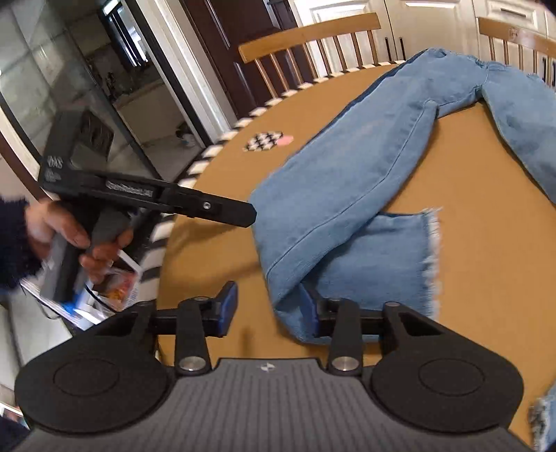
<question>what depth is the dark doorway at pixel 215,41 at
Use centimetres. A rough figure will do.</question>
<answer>About 164 cm</answer>
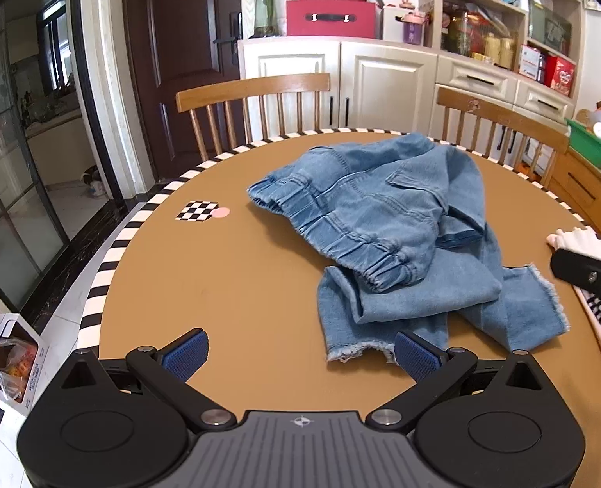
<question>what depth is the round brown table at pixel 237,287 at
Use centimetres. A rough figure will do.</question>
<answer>About 30 cm</answer>
